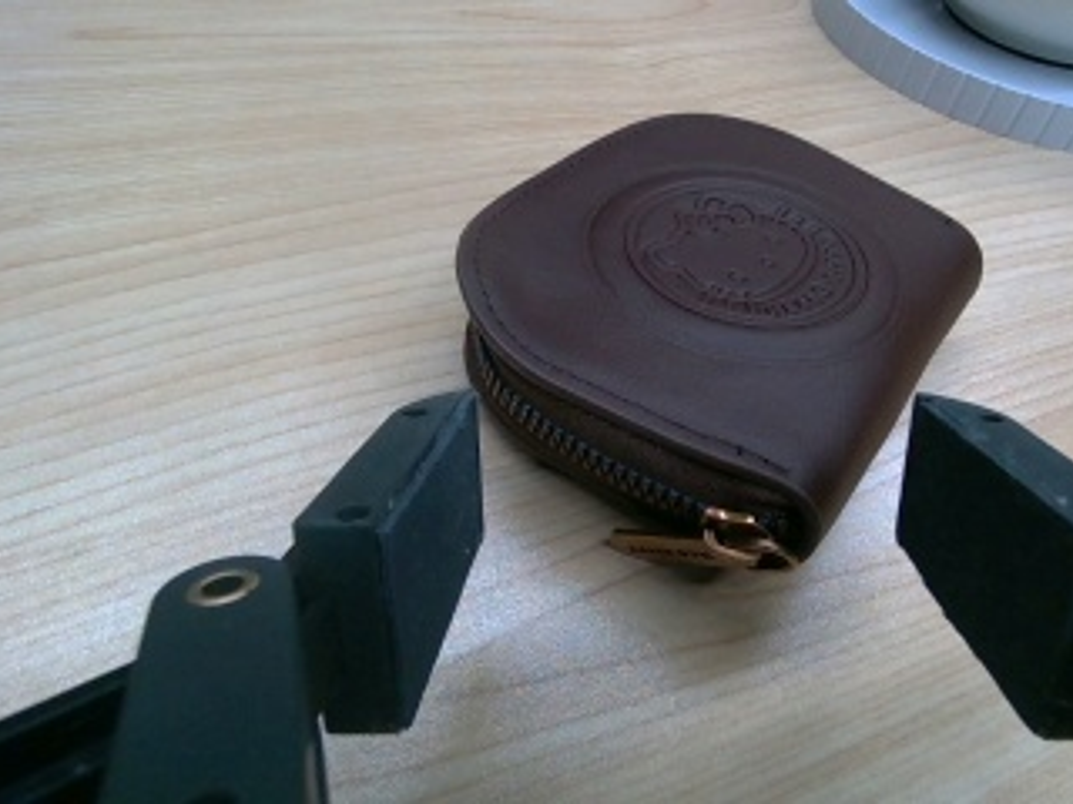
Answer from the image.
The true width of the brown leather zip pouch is 0.083 m.
